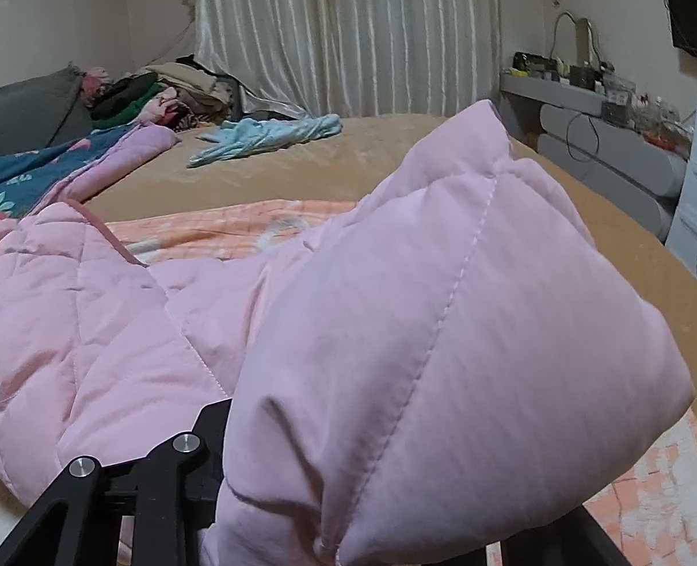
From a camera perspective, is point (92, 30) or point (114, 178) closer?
point (114, 178)

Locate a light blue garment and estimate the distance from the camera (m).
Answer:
(266, 132), 0.987 m

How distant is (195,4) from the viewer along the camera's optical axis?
1.829m

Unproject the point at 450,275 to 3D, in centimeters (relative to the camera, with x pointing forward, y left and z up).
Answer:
(6.0, -1.8, 0.1)

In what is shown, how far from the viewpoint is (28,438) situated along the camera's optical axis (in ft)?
0.296

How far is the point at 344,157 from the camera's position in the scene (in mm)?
872

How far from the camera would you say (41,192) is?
62.0cm

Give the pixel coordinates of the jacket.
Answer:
(92, 325)

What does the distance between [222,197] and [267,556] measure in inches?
28.23

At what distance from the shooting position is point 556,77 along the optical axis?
191.7 centimetres

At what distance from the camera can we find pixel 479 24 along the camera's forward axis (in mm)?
1960

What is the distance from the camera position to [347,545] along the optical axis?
0.059 meters

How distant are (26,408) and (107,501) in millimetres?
93

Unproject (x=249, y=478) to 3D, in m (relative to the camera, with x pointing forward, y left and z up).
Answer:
(0.060, 0.019, -0.039)

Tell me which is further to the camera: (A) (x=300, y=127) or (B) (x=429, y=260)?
(A) (x=300, y=127)

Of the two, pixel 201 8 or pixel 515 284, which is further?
pixel 201 8

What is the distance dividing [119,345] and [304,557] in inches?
4.49

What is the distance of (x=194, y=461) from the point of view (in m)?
0.068

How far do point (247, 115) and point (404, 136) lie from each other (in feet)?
5.365
